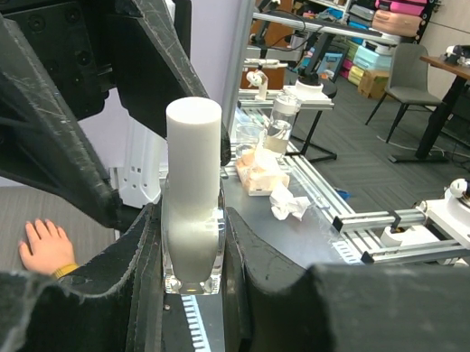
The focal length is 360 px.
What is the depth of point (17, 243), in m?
0.675
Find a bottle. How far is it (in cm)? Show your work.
Location: (286, 106)
Endpoints: (270, 121), (292, 128)
Apparent span = sqrt((292 - 270)**2 + (128 - 121)**2) = 23 px
Physical span ~ 6.4 cm
Depth = focal length * physical span / apparent span = 360 * 6.4 / 23 = 100.2 cm
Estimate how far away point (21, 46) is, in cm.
10.2
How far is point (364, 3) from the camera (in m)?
4.229
